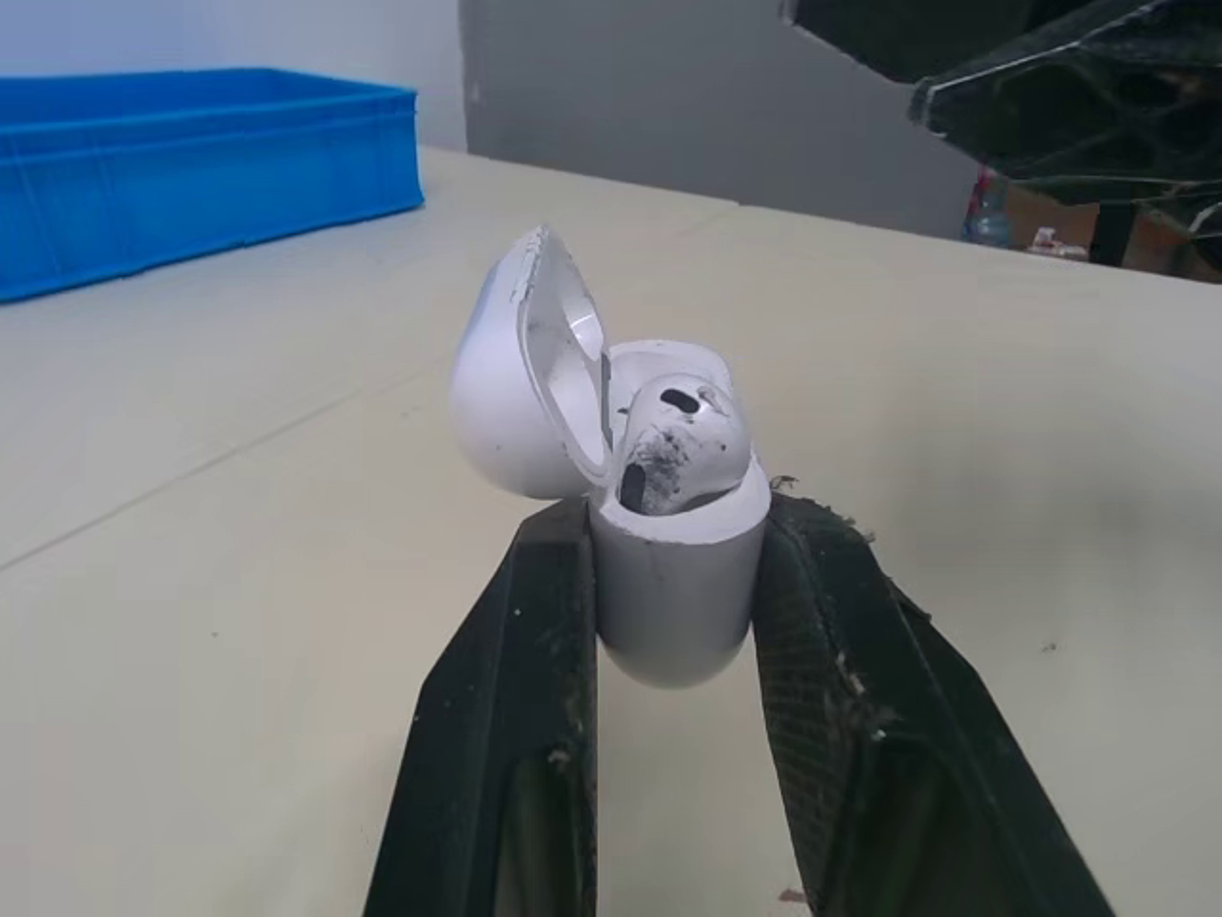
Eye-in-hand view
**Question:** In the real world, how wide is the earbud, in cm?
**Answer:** 1.4 cm.

